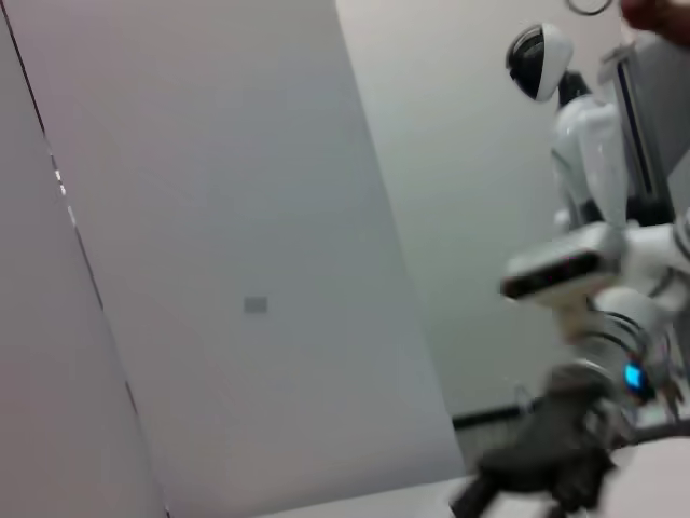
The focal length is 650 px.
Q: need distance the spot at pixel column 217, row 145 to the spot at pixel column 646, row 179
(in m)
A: Around 1.390 meters, point to point.
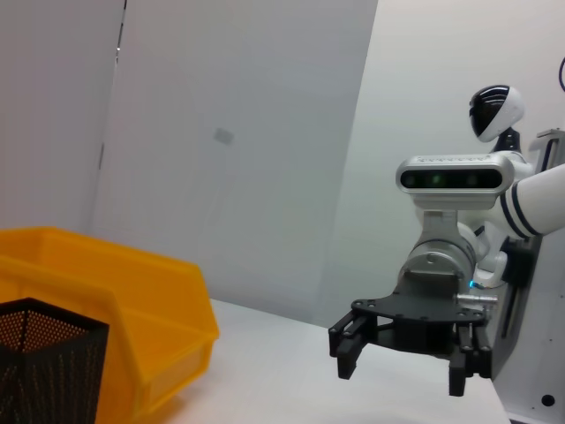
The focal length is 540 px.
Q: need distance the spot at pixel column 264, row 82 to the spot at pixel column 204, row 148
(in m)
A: Around 0.143 meters, point to point.
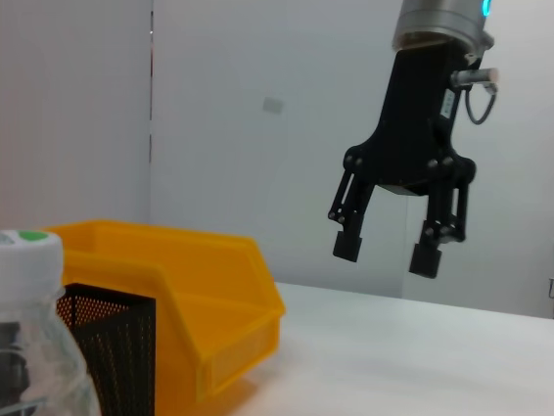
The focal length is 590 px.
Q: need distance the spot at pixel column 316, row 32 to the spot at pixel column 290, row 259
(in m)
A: Around 0.331 meters, point to point.
